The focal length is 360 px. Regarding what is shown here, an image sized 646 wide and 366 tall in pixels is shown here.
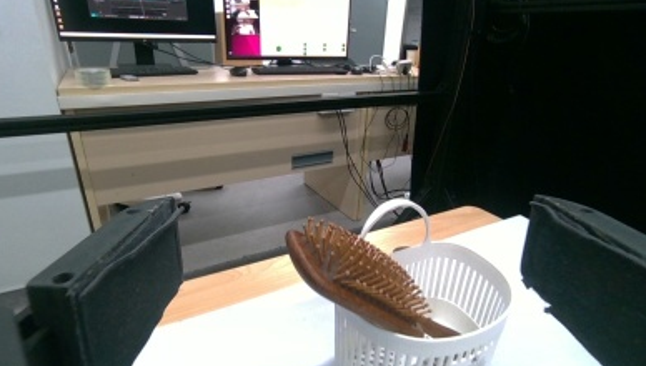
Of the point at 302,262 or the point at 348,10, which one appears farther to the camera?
the point at 348,10

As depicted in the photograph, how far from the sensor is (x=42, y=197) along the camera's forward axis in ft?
3.760

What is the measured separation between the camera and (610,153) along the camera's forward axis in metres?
1.225

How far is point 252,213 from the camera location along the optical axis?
6.319 feet

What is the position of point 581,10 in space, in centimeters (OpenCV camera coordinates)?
(79.6, -53.0, 113.5)

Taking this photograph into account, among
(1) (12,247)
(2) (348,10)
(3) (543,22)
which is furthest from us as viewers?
(2) (348,10)

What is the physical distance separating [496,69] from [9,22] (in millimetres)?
1630

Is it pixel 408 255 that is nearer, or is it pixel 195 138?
pixel 408 255

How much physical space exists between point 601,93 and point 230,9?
145.2 cm

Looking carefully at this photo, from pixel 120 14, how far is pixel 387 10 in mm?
4365

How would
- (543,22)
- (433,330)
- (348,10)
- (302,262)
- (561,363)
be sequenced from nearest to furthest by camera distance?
(302,262)
(433,330)
(561,363)
(543,22)
(348,10)

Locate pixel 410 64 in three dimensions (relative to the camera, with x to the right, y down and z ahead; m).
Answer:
(0.426, -0.581, 1.785)

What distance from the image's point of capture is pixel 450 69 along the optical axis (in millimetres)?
1437

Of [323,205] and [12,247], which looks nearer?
[12,247]

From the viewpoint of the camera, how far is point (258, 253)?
159.7 cm

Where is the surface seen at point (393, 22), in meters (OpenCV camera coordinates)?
(0.976, -2.225, 5.054)

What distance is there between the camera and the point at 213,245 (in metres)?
1.634

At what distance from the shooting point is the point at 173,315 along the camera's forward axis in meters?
0.425

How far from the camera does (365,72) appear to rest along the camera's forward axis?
68.98 inches

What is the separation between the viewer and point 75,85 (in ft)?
3.703

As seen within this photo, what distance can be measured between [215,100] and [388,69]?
0.932 meters

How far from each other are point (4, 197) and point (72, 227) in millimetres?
212

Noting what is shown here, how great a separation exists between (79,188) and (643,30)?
1.814m
